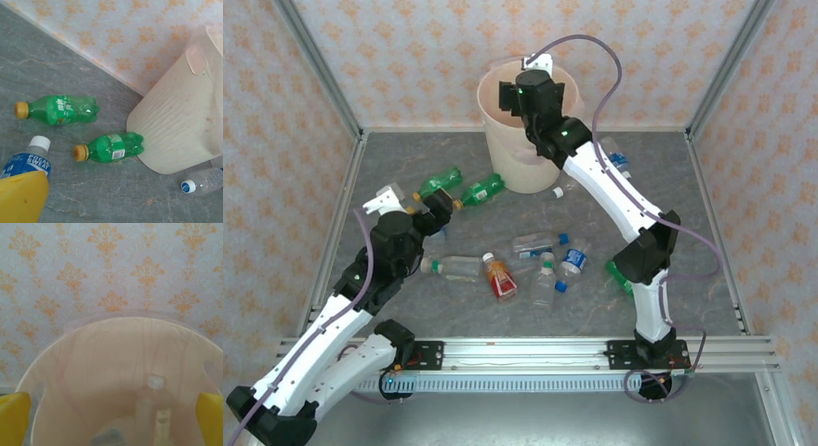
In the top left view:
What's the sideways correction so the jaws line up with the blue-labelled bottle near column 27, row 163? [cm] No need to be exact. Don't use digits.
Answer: Fifteen centimetres left
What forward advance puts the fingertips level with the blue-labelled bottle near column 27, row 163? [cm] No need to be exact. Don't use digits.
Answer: Thirteen centimetres
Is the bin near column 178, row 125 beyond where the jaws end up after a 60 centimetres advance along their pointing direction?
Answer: No
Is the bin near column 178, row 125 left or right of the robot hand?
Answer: Right
